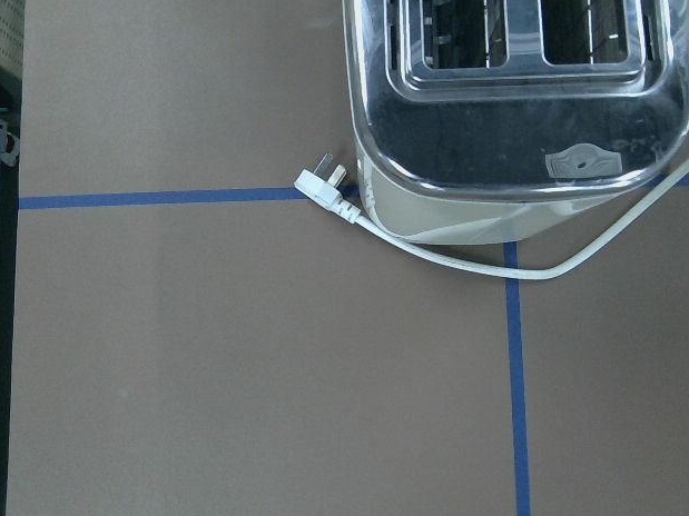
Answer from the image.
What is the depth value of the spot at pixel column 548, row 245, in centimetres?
Looks like 39.4 cm.
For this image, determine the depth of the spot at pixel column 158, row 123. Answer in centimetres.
It's about 42.0 cm away.
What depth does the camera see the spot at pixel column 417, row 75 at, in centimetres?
About 22.6 cm from the camera.
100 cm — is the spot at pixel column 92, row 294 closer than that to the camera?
yes
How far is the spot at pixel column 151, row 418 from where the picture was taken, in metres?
That's 0.395 m.
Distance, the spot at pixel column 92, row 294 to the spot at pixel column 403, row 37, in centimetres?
About 31.4 cm apart.
